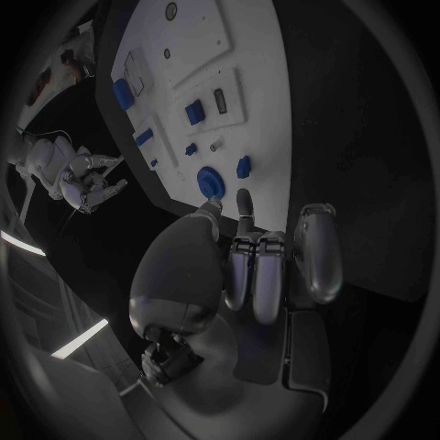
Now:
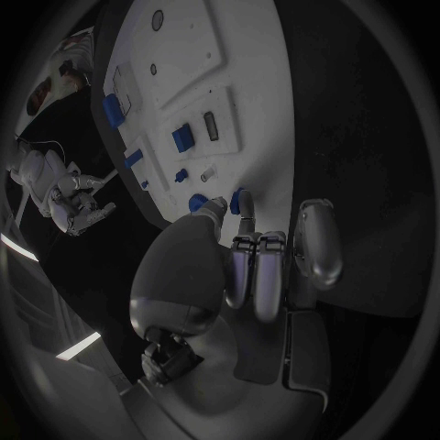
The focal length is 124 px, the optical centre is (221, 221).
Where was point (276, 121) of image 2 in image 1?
[275, 95]
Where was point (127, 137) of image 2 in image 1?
[137, 119]
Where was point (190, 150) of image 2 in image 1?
[200, 124]
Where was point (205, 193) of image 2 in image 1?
[213, 165]
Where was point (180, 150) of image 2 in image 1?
[192, 123]
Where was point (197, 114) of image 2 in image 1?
[208, 91]
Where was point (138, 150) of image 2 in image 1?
[149, 129]
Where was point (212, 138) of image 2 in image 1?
[221, 112]
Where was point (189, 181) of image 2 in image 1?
[198, 154]
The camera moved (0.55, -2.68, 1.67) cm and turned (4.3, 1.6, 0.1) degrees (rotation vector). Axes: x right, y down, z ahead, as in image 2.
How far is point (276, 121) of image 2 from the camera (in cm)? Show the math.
Match in image 1: (275, 95)
Lens distortion: too large to triangulate
Depth by eye ≈ 8.6 cm
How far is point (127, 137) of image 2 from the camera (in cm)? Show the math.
Match in image 1: (137, 119)
Lens distortion: too large to triangulate
Depth by eye ≈ 22.7 cm
